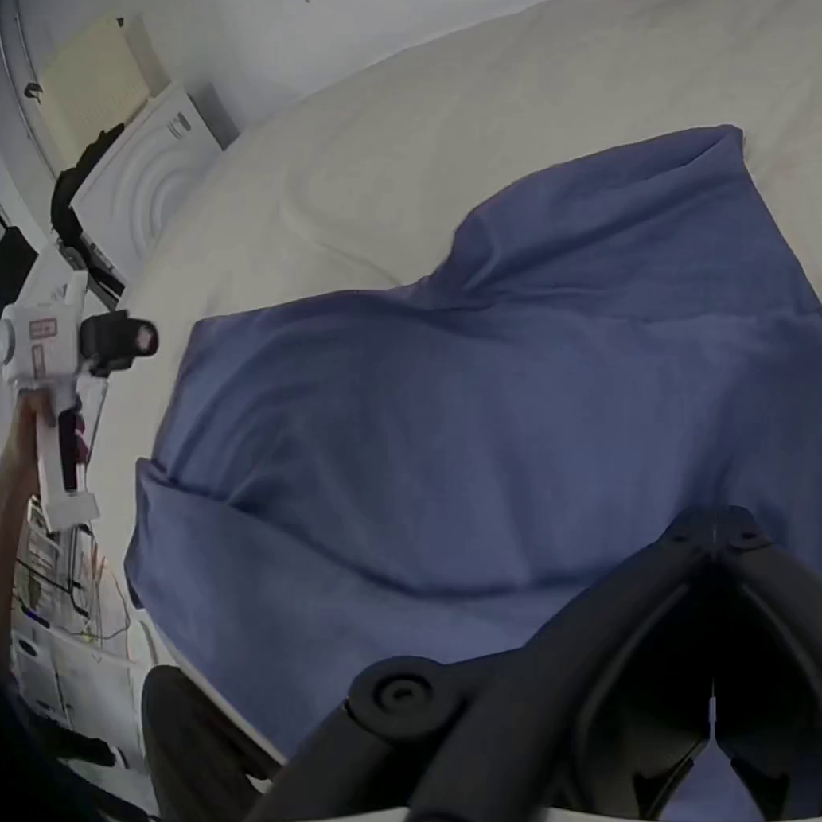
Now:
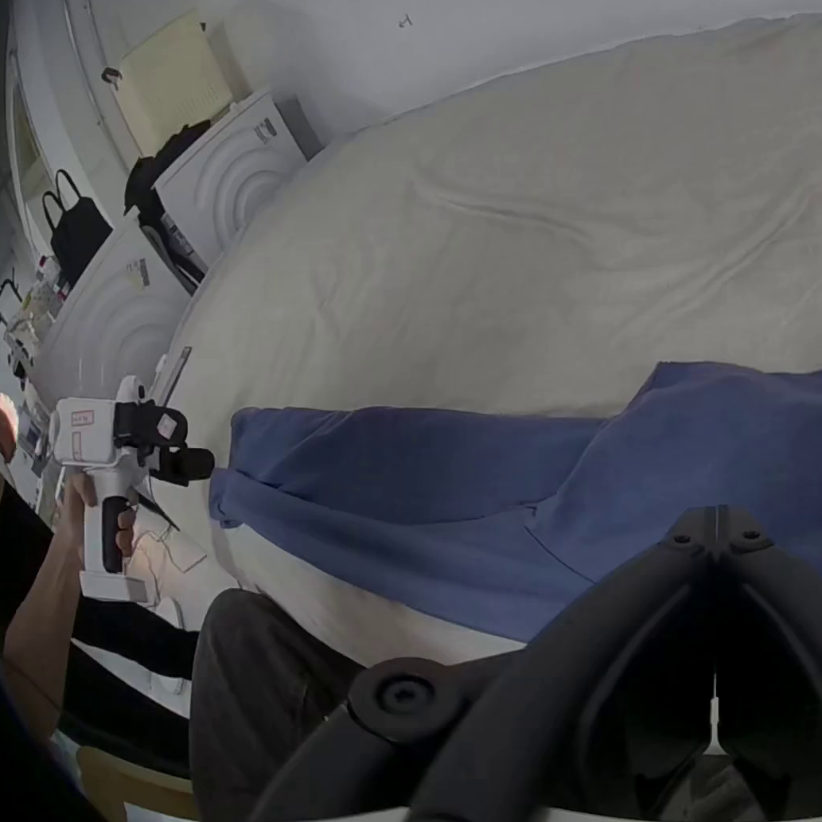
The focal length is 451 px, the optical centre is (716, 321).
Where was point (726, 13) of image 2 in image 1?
out of view
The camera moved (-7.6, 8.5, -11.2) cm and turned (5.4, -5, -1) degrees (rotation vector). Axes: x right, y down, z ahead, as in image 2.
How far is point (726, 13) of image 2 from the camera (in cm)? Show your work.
Match in image 1: out of view, so can't triangulate
Depth: about 95.8 cm
